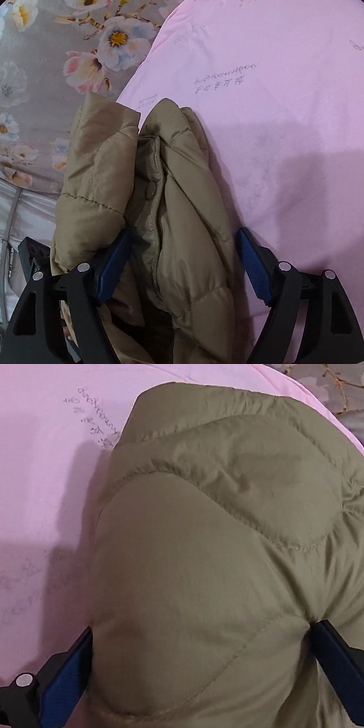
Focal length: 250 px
Tell me: pixel (57, 580) or pixel (73, 493), which is nearer the camera? Answer: pixel (57, 580)
what's the real distance pixel (57, 580) to pixel (73, 493)
In millimeters, please. Digits only. Answer: 63
Which sits further from the lens, pixel (75, 538) or pixel (165, 680)? Answer: pixel (75, 538)
What distance is pixel (174, 666) from the camera at? In millimeters, please. Digits only. Answer: 75
Straight-line distance, pixel (269, 563) to pixel (174, 666)? In millimeters, please. Digits only. Answer: 52
How much is the distance from pixel (165, 680) to pixel (278, 558)? In millimeters, please. Digits only. Answer: 62
